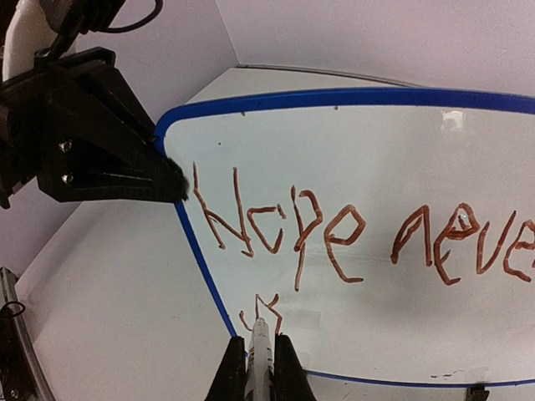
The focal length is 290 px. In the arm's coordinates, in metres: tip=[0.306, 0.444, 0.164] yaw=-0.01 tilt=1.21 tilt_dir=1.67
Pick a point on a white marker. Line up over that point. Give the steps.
White marker: pixel (259, 384)
Going straight down, the gripper lands at: (268, 344)
Offset right in the image ≈ 0.002 m
Offset up in the image ≈ -0.016 m
Image right, in the arm's axes = (cos(yaw), sin(yaw)) = (cos(-0.01), sin(-0.01)) = (1.000, -0.010)
Image up, in the arm's axes = (-sin(yaw), cos(yaw)) = (0.010, 1.000)
Move = offset right × image right + offset up × image up = 0.002 × (1.000, -0.010) + (-0.016) × (0.010, 1.000) = (0.002, -0.016) m
New position = tip + move = (0.306, 0.444) + (0.002, -0.016) = (0.308, 0.428) m
Length of the move = √(0.002² + (-0.016)²) = 0.016 m
Lined up before moving (within 0.02 m)? 0.016 < 0.02, so yes
